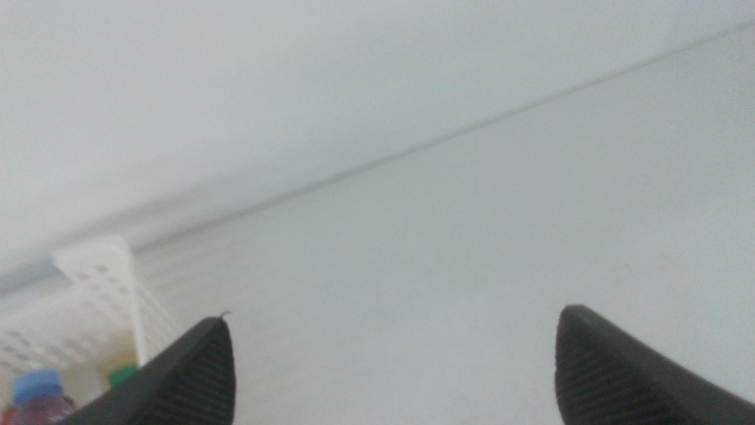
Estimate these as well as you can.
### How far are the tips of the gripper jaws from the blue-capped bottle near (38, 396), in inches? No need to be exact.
15

